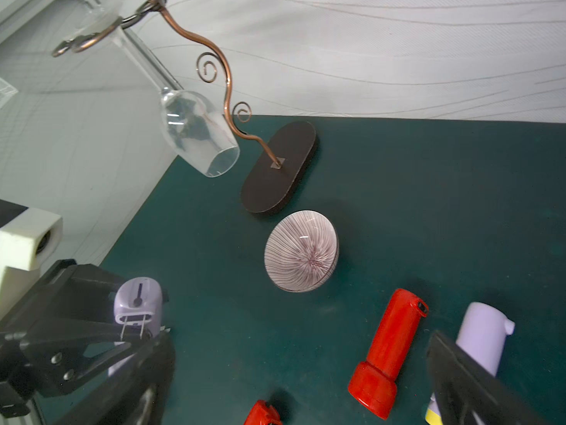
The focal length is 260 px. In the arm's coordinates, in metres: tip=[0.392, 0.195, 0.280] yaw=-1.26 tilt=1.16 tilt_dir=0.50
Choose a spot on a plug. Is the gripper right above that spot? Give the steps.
Plug: pixel (138, 301)
Where the gripper would land: (387, 394)
Gap right in the picture ≈ -0.172 m
Gap up in the picture ≈ 0.054 m
Picture right, in the arm's axes = (cos(yaw), sin(yaw)) = (cos(-1.26), sin(-1.26)) = (0.306, -0.952)
Picture up, in the arm's axes = (-sin(yaw), cos(yaw)) = (0.952, 0.306)
Move = gap right · picture right + gap up · picture up = -0.172 · (0.306, -0.952) + 0.054 · (0.952, 0.306) = (-0.001, 0.180) m
Target = tip + move = (0.392, 0.195) + (-0.001, 0.180) = (0.391, 0.375) m
Length of the move = √((-0.001)² + 0.180²) = 0.180 m
Lined up (within 0.02 m)? 0.180 ≥ 0.02, so no
